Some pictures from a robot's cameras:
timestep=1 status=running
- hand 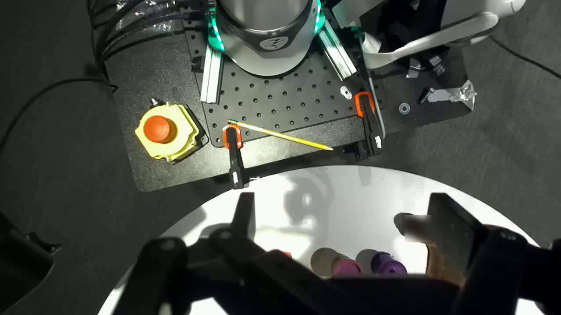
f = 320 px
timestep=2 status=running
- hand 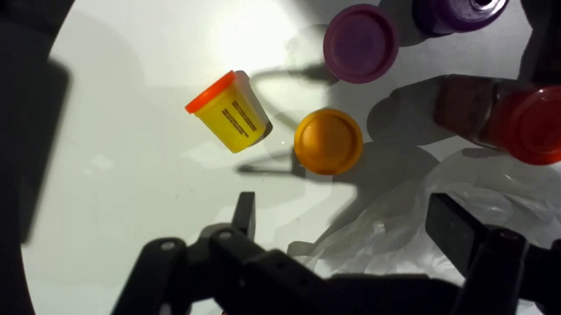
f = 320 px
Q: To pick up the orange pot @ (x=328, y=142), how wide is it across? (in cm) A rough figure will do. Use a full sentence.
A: The span of the orange pot @ (x=328, y=142) from edge to edge is 5 centimeters.
